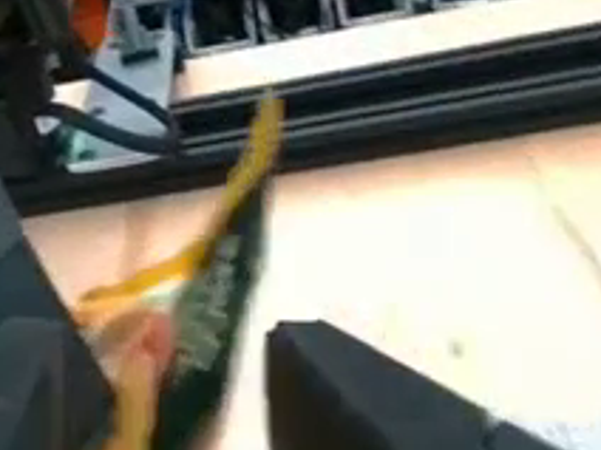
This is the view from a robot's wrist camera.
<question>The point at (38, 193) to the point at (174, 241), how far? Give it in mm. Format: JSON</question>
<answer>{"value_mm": 86}</answer>
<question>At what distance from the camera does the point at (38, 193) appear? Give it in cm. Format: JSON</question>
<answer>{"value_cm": 45.7}</answer>
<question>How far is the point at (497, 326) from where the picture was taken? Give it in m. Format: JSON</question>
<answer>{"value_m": 0.349}</answer>
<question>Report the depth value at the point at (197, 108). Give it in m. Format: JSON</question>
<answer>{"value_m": 0.490}</answer>
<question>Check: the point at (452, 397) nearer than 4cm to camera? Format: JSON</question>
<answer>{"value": false}</answer>
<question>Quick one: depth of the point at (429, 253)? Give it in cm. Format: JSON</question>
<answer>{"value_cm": 39.4}</answer>
